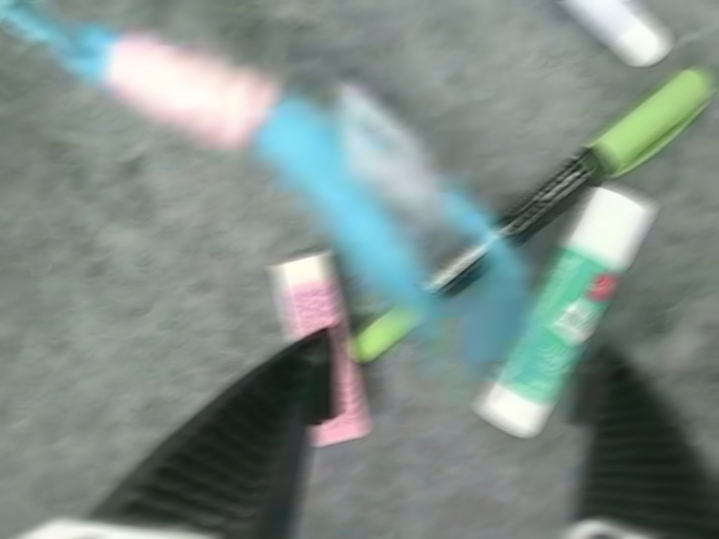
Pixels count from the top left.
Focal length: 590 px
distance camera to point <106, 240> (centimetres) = 19
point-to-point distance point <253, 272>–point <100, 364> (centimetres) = 6
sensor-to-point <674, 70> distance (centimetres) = 19
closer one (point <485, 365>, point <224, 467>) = point <224, 467>
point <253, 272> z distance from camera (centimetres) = 20
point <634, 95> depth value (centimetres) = 19
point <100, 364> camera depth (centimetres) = 20
